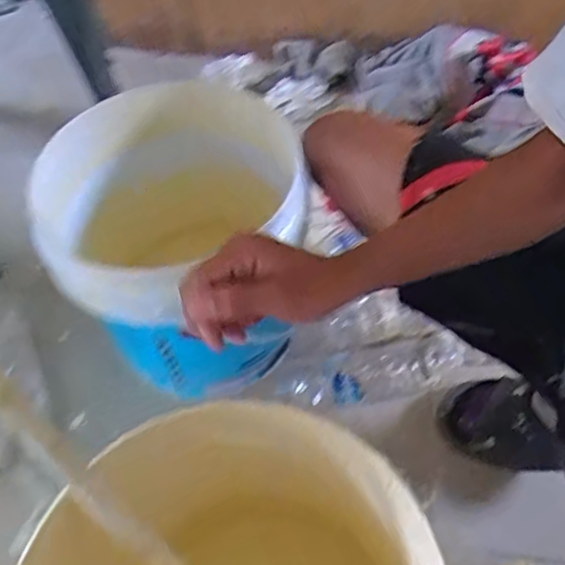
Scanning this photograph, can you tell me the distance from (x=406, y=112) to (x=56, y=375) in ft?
2.32

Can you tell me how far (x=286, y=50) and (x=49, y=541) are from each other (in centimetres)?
100.6

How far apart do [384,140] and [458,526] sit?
1.484 ft

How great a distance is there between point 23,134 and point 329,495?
3.092 feet

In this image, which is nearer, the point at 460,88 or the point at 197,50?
the point at 460,88

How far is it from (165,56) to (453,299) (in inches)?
32.09

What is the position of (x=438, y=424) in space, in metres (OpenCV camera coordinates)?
(0.190, 0.173, 0.724)

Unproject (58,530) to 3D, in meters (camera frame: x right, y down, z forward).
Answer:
(-0.160, 0.177, 0.424)

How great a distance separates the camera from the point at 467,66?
1029mm

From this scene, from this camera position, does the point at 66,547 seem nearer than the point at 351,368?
Yes

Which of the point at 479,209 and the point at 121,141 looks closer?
the point at 479,209

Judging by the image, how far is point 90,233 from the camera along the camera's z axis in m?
0.79

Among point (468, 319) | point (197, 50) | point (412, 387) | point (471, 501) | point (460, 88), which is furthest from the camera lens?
point (197, 50)

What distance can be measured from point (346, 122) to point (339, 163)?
0.05 meters

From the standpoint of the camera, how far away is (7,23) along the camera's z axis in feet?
4.43

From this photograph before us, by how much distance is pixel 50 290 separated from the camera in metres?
0.88

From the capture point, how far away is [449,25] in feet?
3.54

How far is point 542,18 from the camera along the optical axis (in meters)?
1.00

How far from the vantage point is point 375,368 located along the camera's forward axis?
766 mm

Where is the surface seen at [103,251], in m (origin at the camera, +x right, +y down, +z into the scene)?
(-0.249, -0.043, 0.826)

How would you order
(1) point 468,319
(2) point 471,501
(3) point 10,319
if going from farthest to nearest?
(3) point 10,319
(2) point 471,501
(1) point 468,319

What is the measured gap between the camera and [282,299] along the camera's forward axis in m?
0.38

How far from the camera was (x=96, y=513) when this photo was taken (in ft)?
1.39
